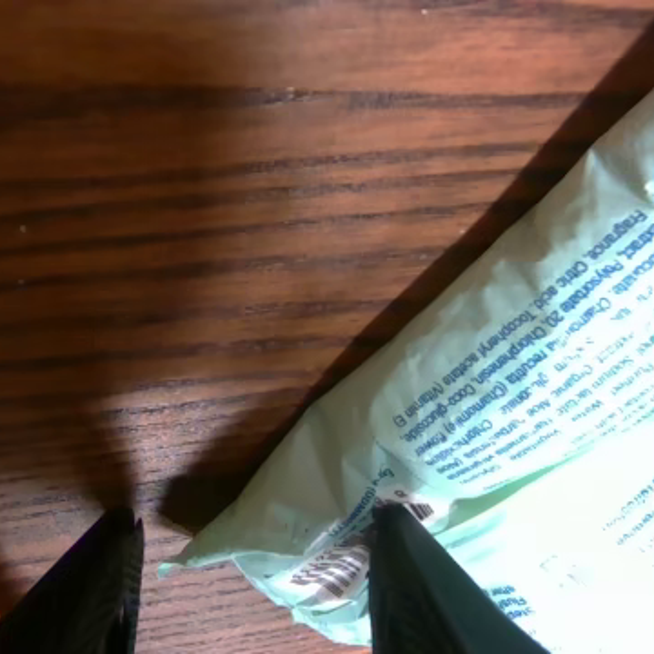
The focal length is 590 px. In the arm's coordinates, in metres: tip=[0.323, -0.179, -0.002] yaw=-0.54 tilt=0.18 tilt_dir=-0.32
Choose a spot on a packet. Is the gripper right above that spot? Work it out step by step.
Packet: pixel (554, 415)
Where the gripper would land: (240, 537)
Gap right in the image ≈ 0.043 m
Gap up in the image ≈ 0.026 m
Image right, in the arm's axes = (cos(yaw), sin(yaw)) = (cos(-0.54), sin(-0.54)) = (0.858, -0.514)
Image up, in the arm's axes = (-sin(yaw), cos(yaw)) = (0.514, 0.858)
Move = gap right × image right + gap up × image up = 0.043 × (0.858, -0.514) + 0.026 × (0.514, 0.858) = (0.050, 0.000) m
Goal = tip + move = (0.323, -0.179) + (0.050, 0.000) = (0.373, -0.179) m
Distance to move = √(0.050² + 0.000²) = 0.050 m
Lined up (within 0.02 m)? 0.050 ≥ 0.02, so no
